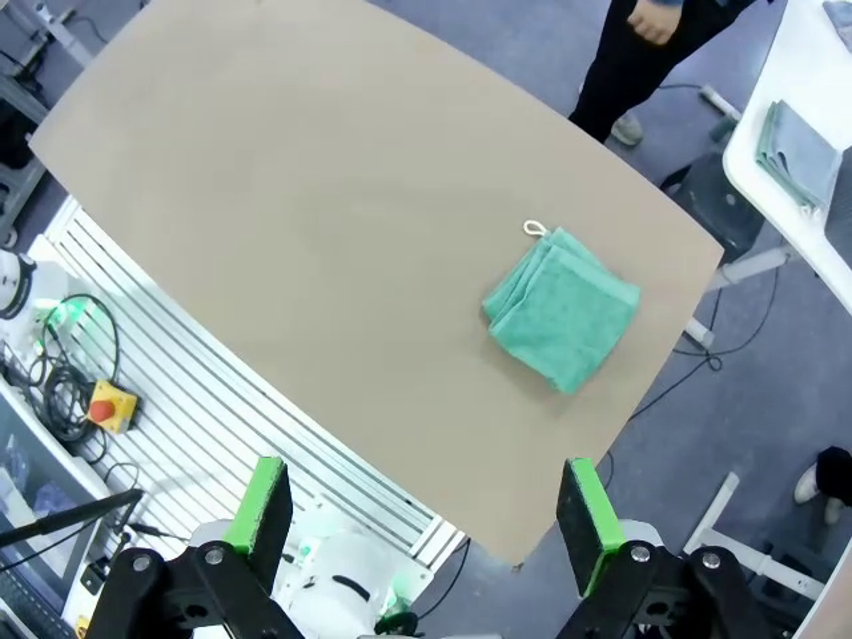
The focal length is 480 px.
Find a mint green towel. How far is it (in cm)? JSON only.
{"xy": [561, 312], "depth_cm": 64.1}
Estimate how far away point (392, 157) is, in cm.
68.6
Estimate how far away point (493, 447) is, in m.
0.644
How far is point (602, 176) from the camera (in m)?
0.692
